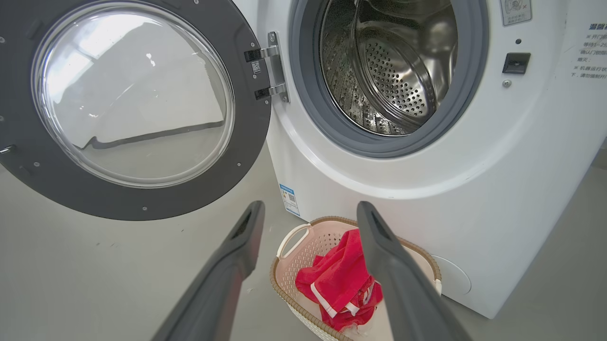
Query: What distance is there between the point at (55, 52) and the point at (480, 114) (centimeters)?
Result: 60.7
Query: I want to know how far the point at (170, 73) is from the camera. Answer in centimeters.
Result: 42.2
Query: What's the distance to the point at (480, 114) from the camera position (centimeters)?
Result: 30.8
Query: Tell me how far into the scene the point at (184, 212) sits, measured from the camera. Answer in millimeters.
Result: 516
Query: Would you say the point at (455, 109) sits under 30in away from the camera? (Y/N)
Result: Y
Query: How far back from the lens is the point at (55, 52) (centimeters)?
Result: 32.3
